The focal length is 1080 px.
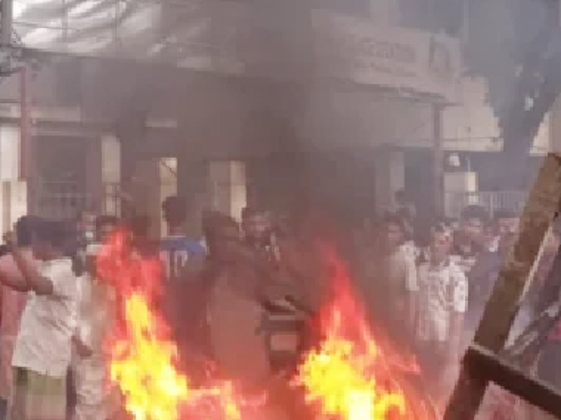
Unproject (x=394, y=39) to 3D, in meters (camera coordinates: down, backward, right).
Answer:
(-2.96, -19.03, 1.97)

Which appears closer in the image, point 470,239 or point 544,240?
point 544,240

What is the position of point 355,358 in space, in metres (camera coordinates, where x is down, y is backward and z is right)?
(0.82, -5.90, 0.41)

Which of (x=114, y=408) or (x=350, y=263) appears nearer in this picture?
(x=114, y=408)

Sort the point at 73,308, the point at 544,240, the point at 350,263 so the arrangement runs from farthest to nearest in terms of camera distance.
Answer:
1. the point at 350,263
2. the point at 73,308
3. the point at 544,240

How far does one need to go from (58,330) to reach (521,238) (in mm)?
4186

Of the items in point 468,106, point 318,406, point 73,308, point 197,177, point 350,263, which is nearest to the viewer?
point 318,406

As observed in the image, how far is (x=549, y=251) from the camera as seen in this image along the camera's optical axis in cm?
920

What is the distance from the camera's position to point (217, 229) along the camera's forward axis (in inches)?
310

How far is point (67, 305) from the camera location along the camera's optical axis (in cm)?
700

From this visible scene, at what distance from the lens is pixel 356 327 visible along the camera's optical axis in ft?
20.2

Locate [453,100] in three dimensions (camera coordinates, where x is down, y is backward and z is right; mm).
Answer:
(-2122, -21440, 3375)

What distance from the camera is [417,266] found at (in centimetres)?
1033

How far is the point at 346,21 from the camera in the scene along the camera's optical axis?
1807cm

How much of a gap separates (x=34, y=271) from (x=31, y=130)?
1088 cm

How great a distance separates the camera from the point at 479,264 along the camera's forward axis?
34.2 ft

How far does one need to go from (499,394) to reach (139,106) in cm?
1325

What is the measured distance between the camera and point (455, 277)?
32.3ft

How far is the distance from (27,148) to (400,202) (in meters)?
5.70

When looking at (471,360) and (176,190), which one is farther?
(176,190)

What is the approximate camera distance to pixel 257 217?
28.8ft

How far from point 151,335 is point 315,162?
19.3ft

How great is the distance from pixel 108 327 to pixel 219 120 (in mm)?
8466
